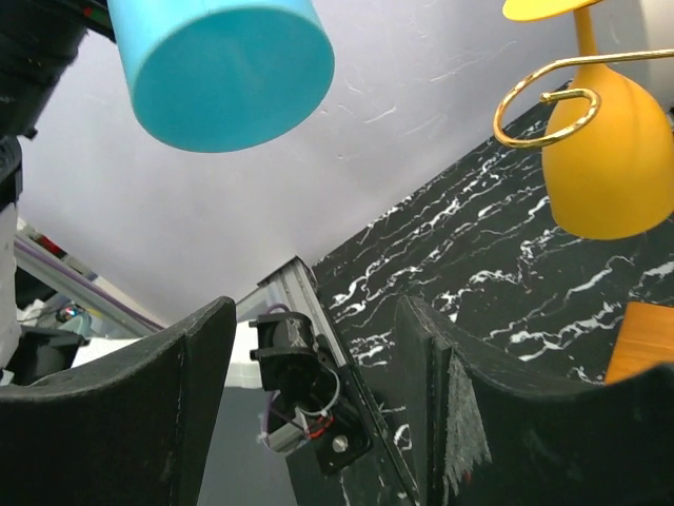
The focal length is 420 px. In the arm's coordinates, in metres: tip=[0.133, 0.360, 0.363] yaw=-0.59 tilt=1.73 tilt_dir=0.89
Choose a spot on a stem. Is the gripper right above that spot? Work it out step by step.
Stem: pixel (586, 39)
Going straight down, the gripper lands: below the image
Gap right in the image ≈ 0.162 m
Gap up in the image ≈ 0.158 m
Image right, in the arm's axes = (cos(yaw), sin(yaw)) = (cos(-0.59), sin(-0.59)) = (0.831, -0.556)
Image up, in the arm's axes = (-sin(yaw), cos(yaw)) = (0.556, 0.831)
Move = gap right × image right + gap up × image up = 0.162 × (0.831, -0.556) + 0.158 × (0.556, 0.831) = (0.222, 0.041) m
New position = tip + move = (0.133, 0.360) + (0.222, 0.041) = (0.355, 0.401) m
Distance to move = √(0.222² + 0.041²) = 0.226 m
Lined up (within 0.02 m)? 0.226 ≥ 0.02, so no
